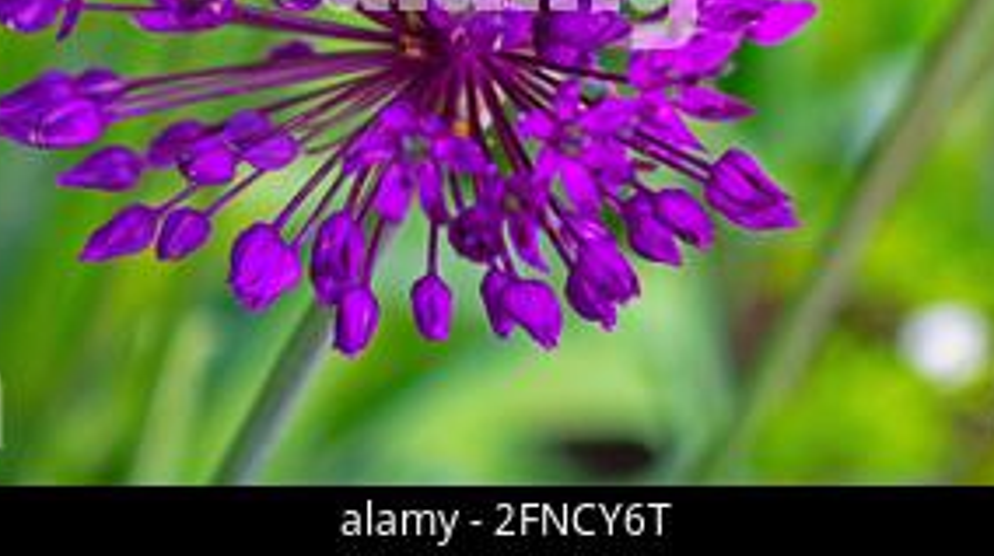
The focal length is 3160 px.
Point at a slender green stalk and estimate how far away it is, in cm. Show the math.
Pixel: (274, 400)
Edges: (229, 484), (323, 312)
Size in the image = √((323 - 229)² + (484 - 312)²) = 196 px
Physical size ≈ 2.1 cm
Depth = focal length · physical size / size in the image = 3160 · 2.1 / 196 = 33.9 cm
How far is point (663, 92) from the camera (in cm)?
32.0
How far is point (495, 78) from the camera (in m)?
0.331
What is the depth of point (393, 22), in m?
0.333
